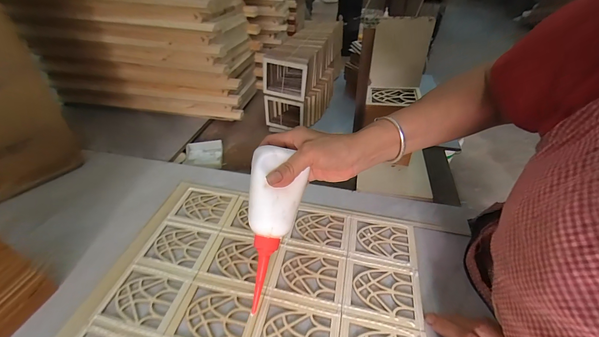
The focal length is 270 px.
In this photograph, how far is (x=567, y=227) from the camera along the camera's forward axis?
172mm

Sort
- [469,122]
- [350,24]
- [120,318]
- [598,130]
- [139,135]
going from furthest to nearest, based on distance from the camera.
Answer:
1. [350,24]
2. [139,135]
3. [469,122]
4. [120,318]
5. [598,130]

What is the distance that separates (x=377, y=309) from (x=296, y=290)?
0.093 metres

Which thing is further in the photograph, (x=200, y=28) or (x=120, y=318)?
(x=200, y=28)

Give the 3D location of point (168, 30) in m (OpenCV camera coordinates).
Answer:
(-0.240, -0.253, 0.503)

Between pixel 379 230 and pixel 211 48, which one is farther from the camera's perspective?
pixel 211 48

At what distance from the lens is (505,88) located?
29.7 centimetres

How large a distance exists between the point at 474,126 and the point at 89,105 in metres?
0.788

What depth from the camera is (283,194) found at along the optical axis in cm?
29.9

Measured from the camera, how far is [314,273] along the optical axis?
33.6 cm

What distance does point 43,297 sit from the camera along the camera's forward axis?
0.304m

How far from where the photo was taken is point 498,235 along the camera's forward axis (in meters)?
0.243

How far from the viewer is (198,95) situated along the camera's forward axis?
23.73 inches

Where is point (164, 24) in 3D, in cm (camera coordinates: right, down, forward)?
(-24.4, -26.1, 49.7)

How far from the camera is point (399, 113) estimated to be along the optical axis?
0.333 meters

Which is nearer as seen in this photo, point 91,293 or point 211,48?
point 91,293

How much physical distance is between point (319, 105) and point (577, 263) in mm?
501

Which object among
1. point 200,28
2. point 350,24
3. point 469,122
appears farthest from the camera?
point 350,24

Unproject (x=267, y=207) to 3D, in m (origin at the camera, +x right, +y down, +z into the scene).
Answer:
(-0.035, 0.042, 0.295)

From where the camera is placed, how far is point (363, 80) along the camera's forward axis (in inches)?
16.10

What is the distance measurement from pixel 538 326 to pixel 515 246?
5.4 cm

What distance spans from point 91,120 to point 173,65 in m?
0.255

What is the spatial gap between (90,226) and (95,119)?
0.333 metres
